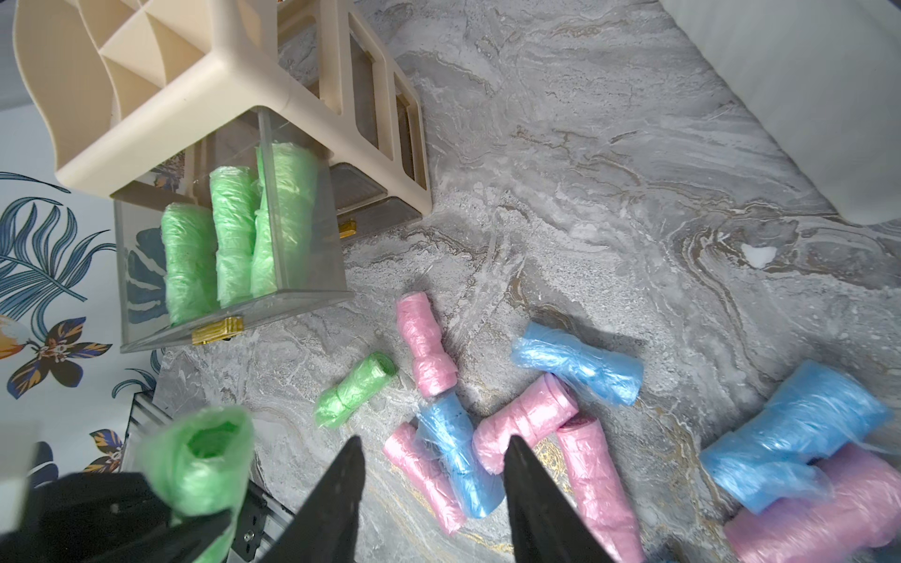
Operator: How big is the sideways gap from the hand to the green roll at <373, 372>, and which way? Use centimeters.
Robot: From here, 7.3 centimeters left.
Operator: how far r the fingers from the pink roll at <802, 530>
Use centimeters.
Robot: 28.0 centimeters from the fingertips.
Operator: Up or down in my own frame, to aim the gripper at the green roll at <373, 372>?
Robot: It's down.
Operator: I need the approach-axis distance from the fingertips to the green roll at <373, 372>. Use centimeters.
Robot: Close to 20.8 centimeters.
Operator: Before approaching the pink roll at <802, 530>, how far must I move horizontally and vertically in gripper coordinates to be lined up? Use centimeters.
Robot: The gripper should go 23.6 centimeters right and 14.1 centimeters down.
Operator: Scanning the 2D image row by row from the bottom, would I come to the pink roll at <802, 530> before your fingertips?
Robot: Yes.
